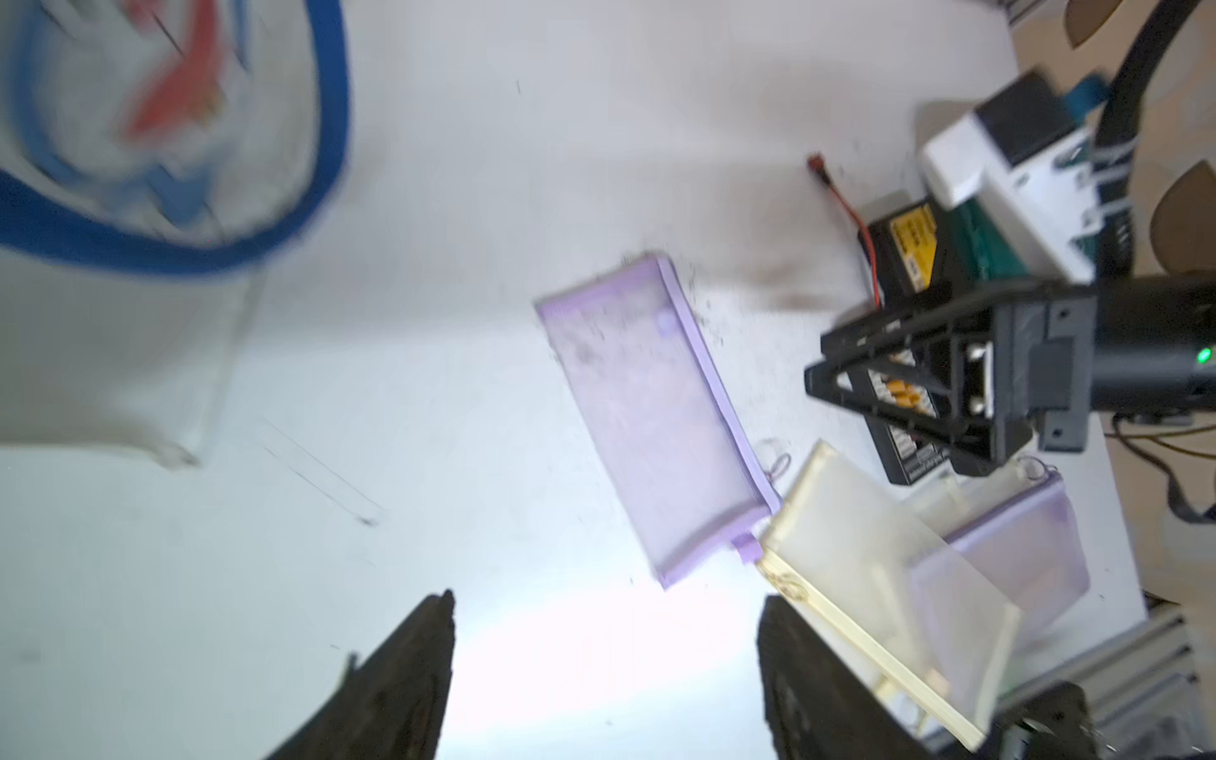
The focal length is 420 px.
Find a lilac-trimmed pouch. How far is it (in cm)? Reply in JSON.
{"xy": [690, 481], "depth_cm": 33.0}
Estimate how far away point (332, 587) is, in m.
0.26
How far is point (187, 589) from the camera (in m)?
0.24
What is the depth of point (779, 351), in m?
0.37
